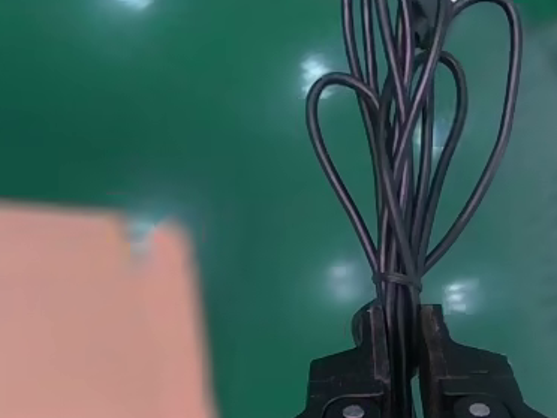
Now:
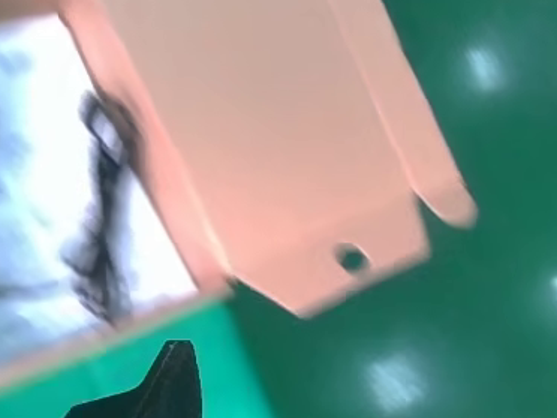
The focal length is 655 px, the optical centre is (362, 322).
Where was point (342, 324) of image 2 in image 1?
out of view
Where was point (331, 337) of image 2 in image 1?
out of view
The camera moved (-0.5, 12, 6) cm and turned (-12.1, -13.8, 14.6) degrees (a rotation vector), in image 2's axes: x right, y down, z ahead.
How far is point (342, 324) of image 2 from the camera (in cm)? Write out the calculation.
Match in image 1: out of view, so can't triangulate
Depth ≈ 54.5 cm
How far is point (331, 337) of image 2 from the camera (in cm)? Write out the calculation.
Match in image 1: out of view, so can't triangulate
Depth ≈ 53.6 cm
